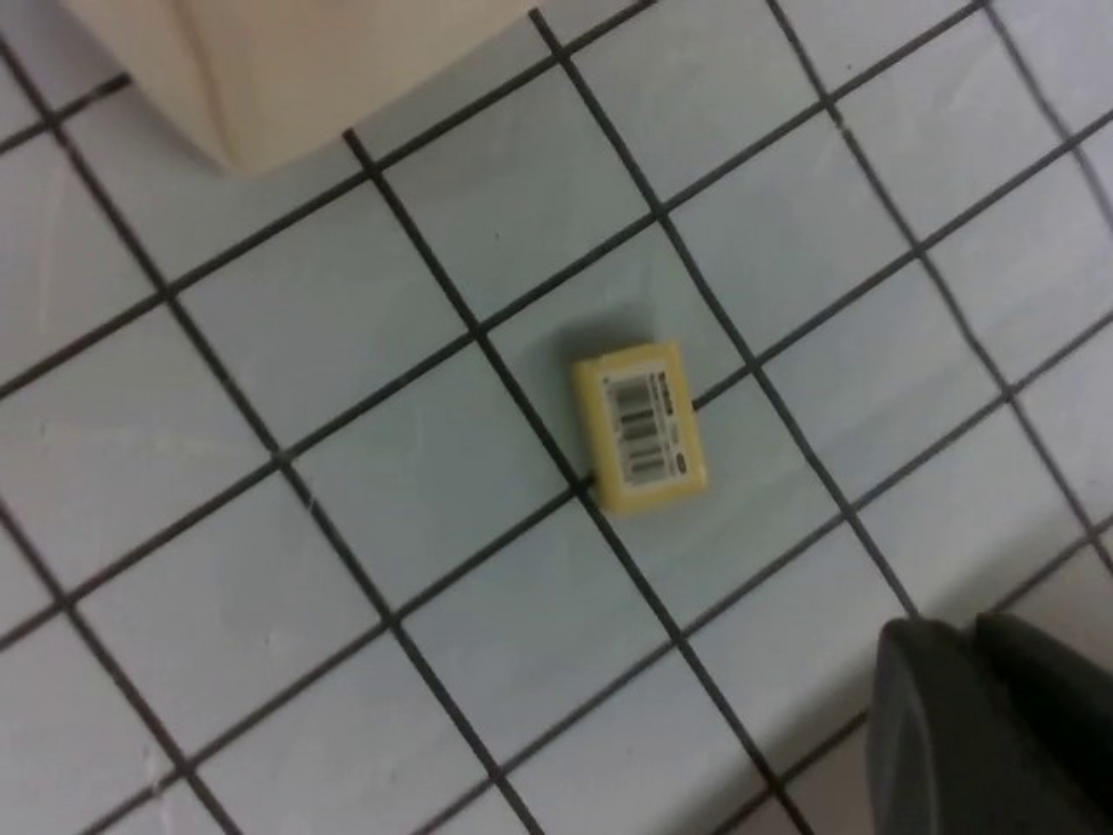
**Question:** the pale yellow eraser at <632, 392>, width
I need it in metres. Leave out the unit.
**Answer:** 0.025

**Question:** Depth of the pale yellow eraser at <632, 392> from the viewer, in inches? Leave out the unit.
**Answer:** 9.4

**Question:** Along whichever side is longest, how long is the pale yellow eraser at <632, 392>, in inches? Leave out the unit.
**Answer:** 1.4

